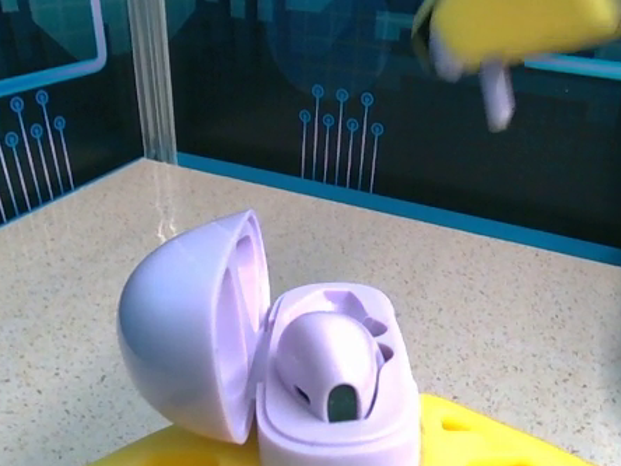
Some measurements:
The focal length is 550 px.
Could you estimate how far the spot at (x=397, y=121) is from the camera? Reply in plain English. The spot at (x=397, y=121) sits 72.9 centimeters from the camera.
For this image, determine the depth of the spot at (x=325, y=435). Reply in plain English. The spot at (x=325, y=435) sits 5.9 centimeters from the camera.
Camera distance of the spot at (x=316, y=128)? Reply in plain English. In camera coordinates, the spot at (x=316, y=128) has a depth of 78.6 centimeters.
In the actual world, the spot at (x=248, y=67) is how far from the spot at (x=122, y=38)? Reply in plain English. Straight-line distance, the spot at (x=248, y=67) to the spot at (x=122, y=38): 18.9 centimeters.
